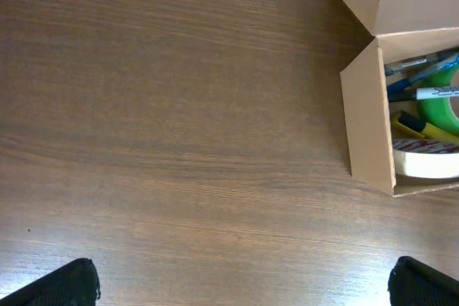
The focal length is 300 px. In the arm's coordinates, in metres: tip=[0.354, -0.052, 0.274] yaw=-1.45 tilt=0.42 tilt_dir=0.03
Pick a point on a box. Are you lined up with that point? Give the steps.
Box: at (418, 27)
Where the gripper would land: (239, 185)
Gap right in the image ≈ 0.165 m
Gap up in the image ≈ 0.159 m
Image right, in the arm's axes = (cos(yaw), sin(yaw)) = (cos(-1.45), sin(-1.45)) = (0.121, -0.993)
Image up, in the arm's axes = (-sin(yaw), cos(yaw)) = (0.993, 0.121)
Move = gap right × image right + gap up × image up = 0.165 × (0.121, -0.993) + 0.159 × (0.993, 0.121) = (0.178, -0.145) m
Goal = tip + move = (0.354, -0.052) + (0.178, -0.145) = (0.532, -0.197) m
Distance to move = √(0.178² + (-0.145)²) = 0.230 m
Lined up (within 0.02 m)? 0.230 ≥ 0.02, so no
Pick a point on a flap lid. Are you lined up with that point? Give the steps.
Flap lid: at (389, 17)
Where the gripper would land: (239, 185)
Gap right in the image ≈ 0.138 m
Gap up in the image ≈ 0.168 m
Image right, in the arm's axes = (cos(yaw), sin(yaw)) = (cos(-1.45), sin(-1.45)) = (0.121, -0.993)
Image up, in the arm's axes = (-sin(yaw), cos(yaw)) = (0.993, 0.121)
Move = gap right × image right + gap up × image up = 0.138 × (0.121, -0.993) + 0.168 × (0.993, 0.121) = (0.184, -0.117) m
Goal = tip + move = (0.354, -0.052) + (0.184, -0.117) = (0.538, -0.169) m
Distance to move = √(0.184² + (-0.117)²) = 0.218 m
Lined up (within 0.02 m)? 0.218 ≥ 0.02, so no
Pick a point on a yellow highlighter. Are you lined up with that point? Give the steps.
Yellow highlighter: at (414, 126)
Where the gripper would land: (239, 185)
Gap right in the image ≈ 0.211 m
Gap up in the image ≈ 0.075 m
Image right, in the arm's axes = (cos(yaw), sin(yaw)) = (cos(-1.45), sin(-1.45)) = (0.121, -0.993)
Image up, in the arm's axes = (-sin(yaw), cos(yaw)) = (0.993, 0.121)
Move = gap right × image right + gap up × image up = 0.211 × (0.121, -0.993) + 0.075 × (0.993, 0.121) = (0.100, -0.200) m
Goal = tip + move = (0.354, -0.052) + (0.100, -0.200) = (0.454, -0.252) m
Distance to move = √(0.100² + (-0.200)²) = 0.224 m
Lined up (within 0.02 m)? 0.224 ≥ 0.02, so no
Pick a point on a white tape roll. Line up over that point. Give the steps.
White tape roll: at (428, 159)
Where the gripper would land: (239, 185)
Gap right in the image ≈ 0.189 m
Gap up in the image ≈ 0.037 m
Image right, in the arm's axes = (cos(yaw), sin(yaw)) = (cos(-1.45), sin(-1.45)) = (0.121, -0.993)
Image up, in the arm's axes = (-sin(yaw), cos(yaw)) = (0.993, 0.121)
Move = gap right × image right + gap up × image up = 0.189 × (0.121, -0.993) + 0.037 × (0.993, 0.121) = (0.060, -0.183) m
Goal = tip + move = (0.354, -0.052) + (0.060, -0.183) = (0.414, -0.235) m
Distance to move = √(0.060² + (-0.183)²) = 0.193 m
Already lined up (within 0.02 m)? 0.193 ≥ 0.02, so no
